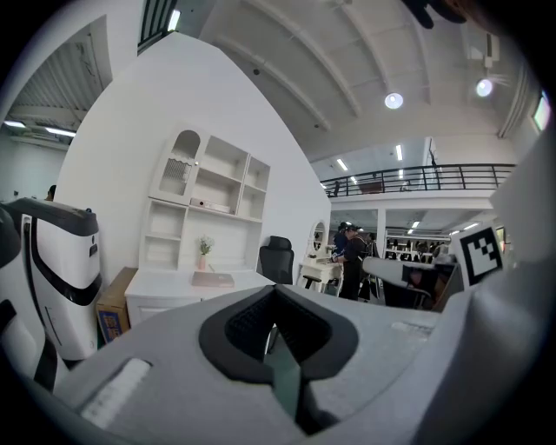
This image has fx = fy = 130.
how far is the spot at (385, 195) from the spot at (342, 210) in real life
1.65 m.

Let me know the depth of the spot at (338, 203).
4.79 m.

Would the spot at (244, 249) be farther from the viewpoint than the spot at (342, 210)? Answer yes or no.
No.

Which is the more faraway one, the spot at (191, 121) or the spot at (300, 189)?
The spot at (300, 189).

I'd like the distance from the camera to the spot at (321, 223).
2.63 m.

From where this photo was taken, how far away is the spot at (385, 195)?
3.57 m.

What's the as-the-crow-flies distance from the spot at (321, 223) to the spot at (338, 203)?
2.69 m.

I need the actual distance from the spot at (244, 249) to the spot at (191, 121), not the on-screen one.
1.51 m.

